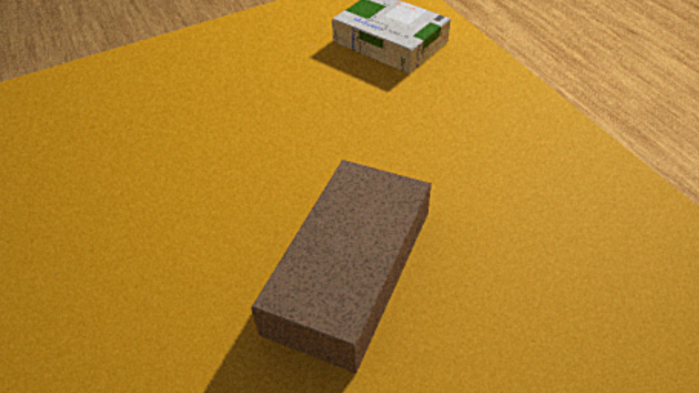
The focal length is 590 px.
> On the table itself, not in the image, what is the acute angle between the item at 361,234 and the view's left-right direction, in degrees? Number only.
67
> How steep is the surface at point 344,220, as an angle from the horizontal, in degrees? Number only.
0
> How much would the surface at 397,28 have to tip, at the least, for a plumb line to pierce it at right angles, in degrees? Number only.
0
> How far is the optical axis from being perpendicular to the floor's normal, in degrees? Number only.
47
